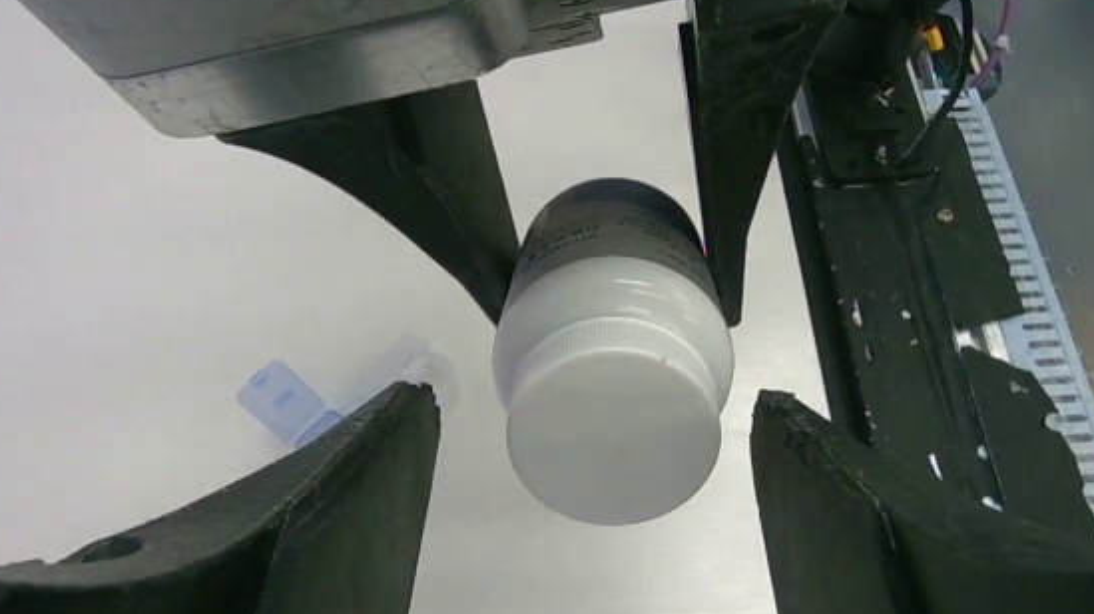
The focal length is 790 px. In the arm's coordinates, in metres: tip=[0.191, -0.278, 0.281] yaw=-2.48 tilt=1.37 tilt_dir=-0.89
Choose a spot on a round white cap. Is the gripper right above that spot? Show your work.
Round white cap: at (614, 435)
Where the gripper would land: (591, 405)
Error right in the picture ≈ 0.005 m
Error up in the picture ≈ -0.009 m
Picture right, in the arm's axes = (cos(yaw), sin(yaw)) = (cos(-2.48), sin(-2.48)) = (-0.789, -0.614)
Picture up, in the arm's axes = (-sin(yaw), cos(yaw)) = (0.614, -0.789)
Move = error right × picture right + error up × picture up = 0.005 × (-0.789, -0.614) + (-0.009) × (0.614, -0.789) = (-0.009, 0.004) m
New position = tip + move = (0.191, -0.278) + (-0.009, 0.004) = (0.182, -0.274) m
Distance to move = √((-0.009)² + 0.004²) = 0.010 m
Lined up (within 0.02 m)? 0.010 < 0.02, so yes
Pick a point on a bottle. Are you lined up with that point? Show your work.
Bottle: at (614, 339)
Where the gripper would land: (591, 405)
Error right in the picture ≈ 0.005 m
Error up in the picture ≈ 0.005 m
Picture right, in the arm's axes = (cos(yaw), sin(yaw)) = (cos(-2.48), sin(-2.48)) = (-0.789, -0.614)
Picture up, in the arm's axes = (-sin(yaw), cos(yaw)) = (0.614, -0.789)
Move = error right × picture right + error up × picture up = 0.005 × (-0.789, -0.614) + 0.005 × (0.614, -0.789) = (-0.001, -0.007) m
New position = tip + move = (0.191, -0.278) + (-0.001, -0.007) = (0.190, -0.285) m
Distance to move = √((-0.001)² + (-0.007)²) = 0.007 m
Lined up (within 0.02 m)? 0.007 < 0.02, so yes
